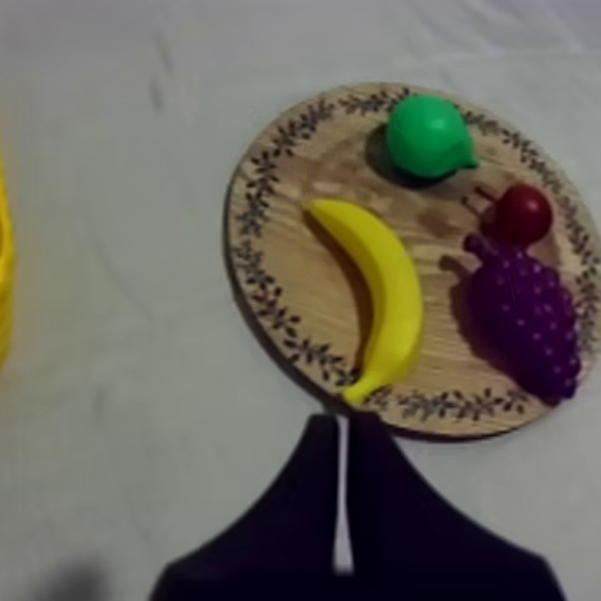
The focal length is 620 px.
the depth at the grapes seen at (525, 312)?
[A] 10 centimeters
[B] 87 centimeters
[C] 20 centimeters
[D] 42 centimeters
D
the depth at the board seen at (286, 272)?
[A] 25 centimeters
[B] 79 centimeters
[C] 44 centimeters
C
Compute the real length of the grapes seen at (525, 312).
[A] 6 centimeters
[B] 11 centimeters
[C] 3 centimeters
B
